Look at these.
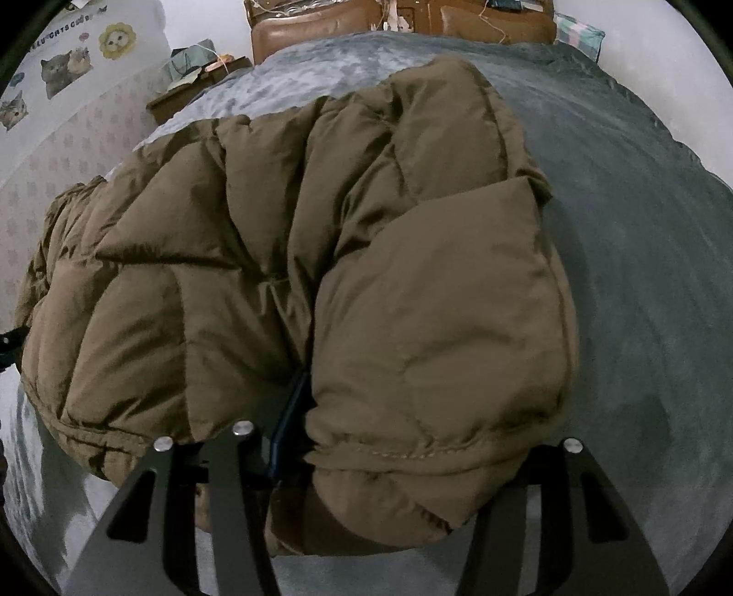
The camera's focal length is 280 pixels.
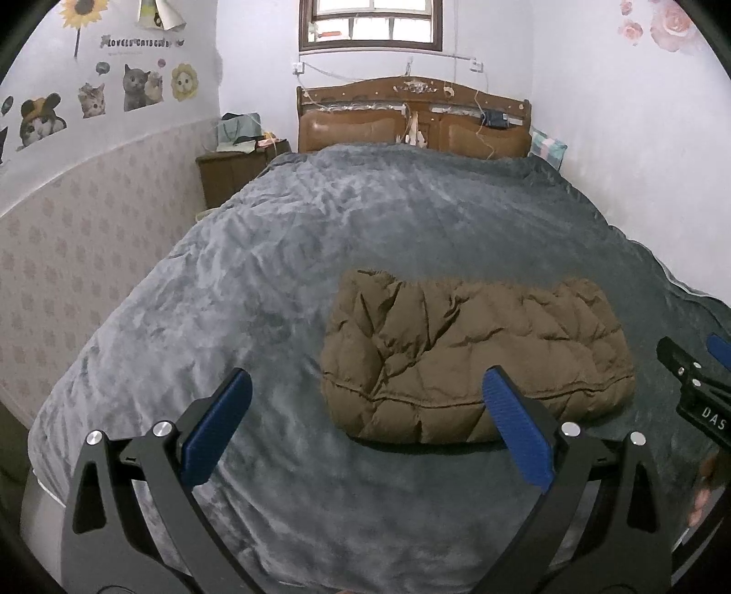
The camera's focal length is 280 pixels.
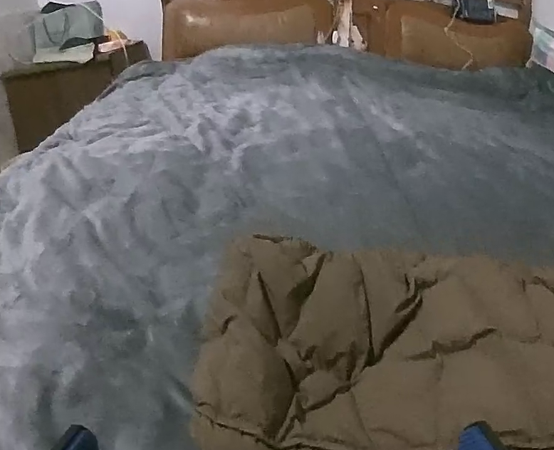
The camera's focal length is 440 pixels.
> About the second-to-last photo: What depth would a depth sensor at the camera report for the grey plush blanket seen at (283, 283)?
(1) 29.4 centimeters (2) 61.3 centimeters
(2) 61.3 centimeters
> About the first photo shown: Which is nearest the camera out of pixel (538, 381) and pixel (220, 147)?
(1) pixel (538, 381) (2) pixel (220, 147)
(1) pixel (538, 381)
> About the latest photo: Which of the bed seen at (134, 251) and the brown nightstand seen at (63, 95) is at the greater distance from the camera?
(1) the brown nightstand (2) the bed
(1) the brown nightstand
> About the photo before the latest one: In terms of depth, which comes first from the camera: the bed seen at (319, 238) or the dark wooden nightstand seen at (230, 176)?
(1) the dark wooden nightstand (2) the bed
(2) the bed
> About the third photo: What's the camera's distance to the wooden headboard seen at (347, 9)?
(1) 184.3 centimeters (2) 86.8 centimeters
(1) 184.3 centimeters
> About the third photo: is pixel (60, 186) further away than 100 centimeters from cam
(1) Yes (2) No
(2) No
